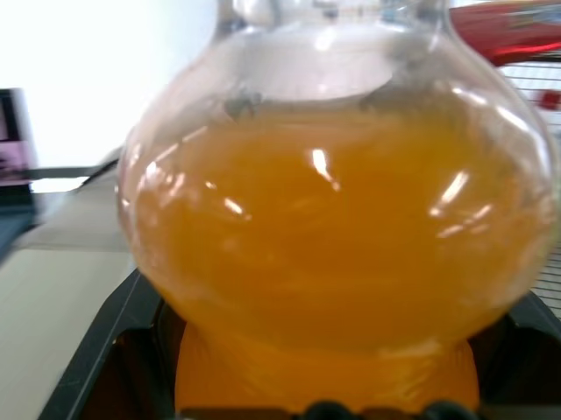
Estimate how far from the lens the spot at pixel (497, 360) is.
Roughly 64 mm
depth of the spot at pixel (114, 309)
Roughly 62 mm
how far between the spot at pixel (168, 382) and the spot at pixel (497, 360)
Roughly 63 mm
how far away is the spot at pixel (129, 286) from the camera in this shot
Roughly 67 mm
